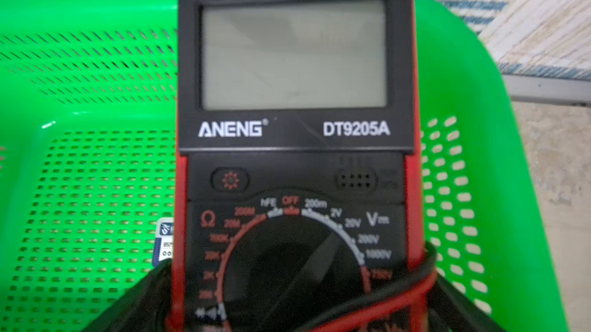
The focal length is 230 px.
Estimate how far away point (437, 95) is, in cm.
13.4
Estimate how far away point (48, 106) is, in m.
0.206
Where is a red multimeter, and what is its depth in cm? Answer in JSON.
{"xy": [300, 221], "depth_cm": 7.8}
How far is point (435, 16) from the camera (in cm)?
11.8
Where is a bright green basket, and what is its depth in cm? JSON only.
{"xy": [72, 57], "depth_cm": 16.4}
